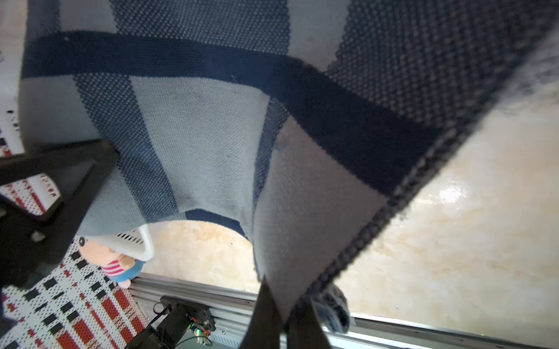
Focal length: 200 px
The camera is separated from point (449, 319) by 0.232 meters.
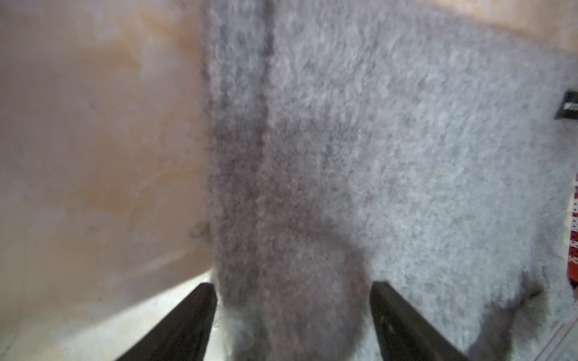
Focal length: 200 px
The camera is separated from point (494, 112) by 0.105 meters.
